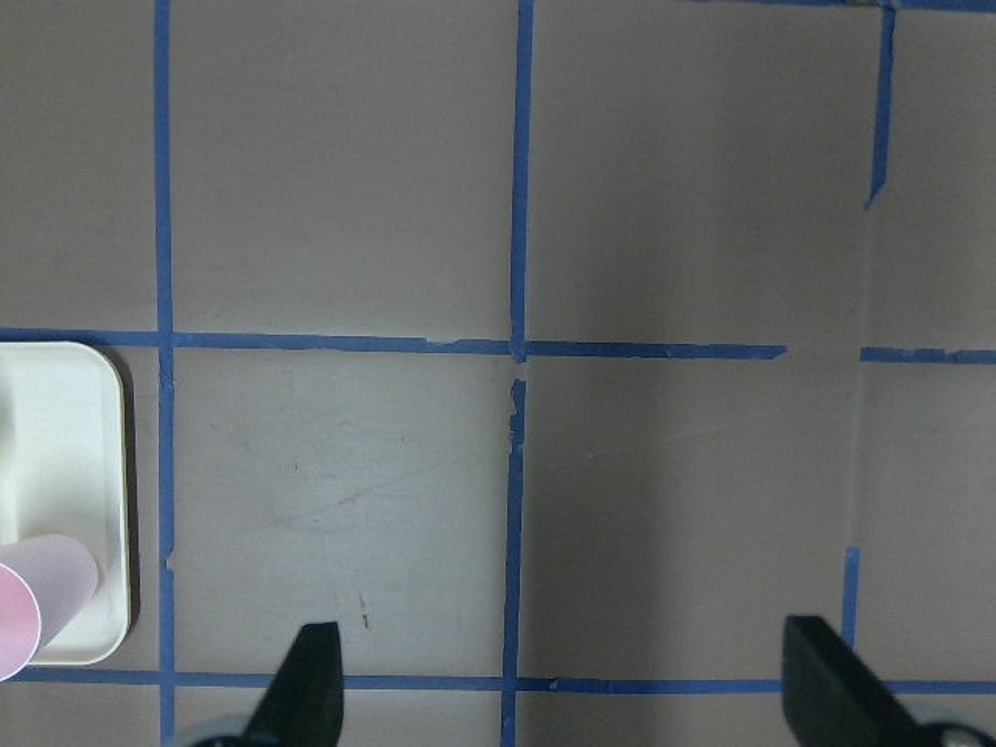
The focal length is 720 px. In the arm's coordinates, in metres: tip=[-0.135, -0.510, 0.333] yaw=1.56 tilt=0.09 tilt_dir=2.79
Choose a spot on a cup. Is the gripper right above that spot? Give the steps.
Cup: pixel (47, 571)
Where the gripper would land: (510, 444)
Error right in the picture ≈ -0.287 m
Error up in the picture ≈ -0.065 m
Picture right, in the arm's axes = (cos(yaw), sin(yaw)) = (cos(1.56), sin(1.56)) = (0.011, 1.000)
Picture up, in the arm's axes = (-sin(yaw), cos(yaw)) = (-1.000, 0.011)
Move = error right × picture right + error up × picture up = -0.287 × (0.011, 1.000) + (-0.065) × (-1.000, 0.011) = (0.062, -0.288) m
New position = tip + move = (-0.135, -0.510) + (0.062, -0.288) = (-0.073, -0.798) m
Length of the move = √(0.062² + (-0.288)²) = 0.295 m
Lined up (within 0.02 m)? 0.295 ≥ 0.02, so no
